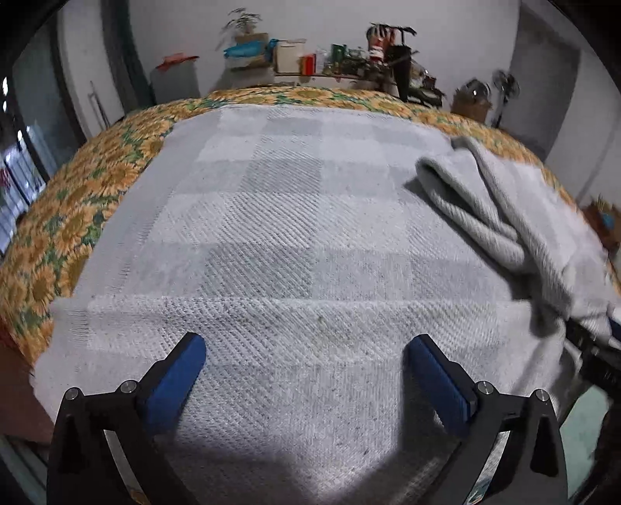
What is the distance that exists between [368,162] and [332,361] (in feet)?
0.620

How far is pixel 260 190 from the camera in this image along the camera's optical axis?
0.186m

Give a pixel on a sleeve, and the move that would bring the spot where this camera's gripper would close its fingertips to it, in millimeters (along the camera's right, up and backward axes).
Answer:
[484, 202], offset (147, 88, -23)

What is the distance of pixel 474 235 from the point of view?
0.155 metres

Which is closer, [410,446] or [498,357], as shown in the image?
[410,446]

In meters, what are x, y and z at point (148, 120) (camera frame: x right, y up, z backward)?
(-0.357, 0.326, -0.371)

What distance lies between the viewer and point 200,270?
144 millimetres

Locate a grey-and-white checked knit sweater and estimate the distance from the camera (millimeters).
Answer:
(291,217), 171 millimeters

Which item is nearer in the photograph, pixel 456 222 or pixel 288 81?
pixel 456 222

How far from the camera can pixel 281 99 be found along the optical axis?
32.6 centimetres

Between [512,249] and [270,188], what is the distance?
0.658ft

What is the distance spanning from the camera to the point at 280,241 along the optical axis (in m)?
0.158

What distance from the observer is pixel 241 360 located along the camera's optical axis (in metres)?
0.109

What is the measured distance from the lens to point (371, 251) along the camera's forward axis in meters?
0.154

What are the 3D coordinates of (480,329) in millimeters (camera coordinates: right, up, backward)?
(108, -39, -118)

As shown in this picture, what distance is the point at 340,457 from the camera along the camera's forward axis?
82 millimetres

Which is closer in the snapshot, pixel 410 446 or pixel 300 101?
pixel 410 446

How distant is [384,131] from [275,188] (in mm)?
177

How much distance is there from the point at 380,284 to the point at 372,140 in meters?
0.189
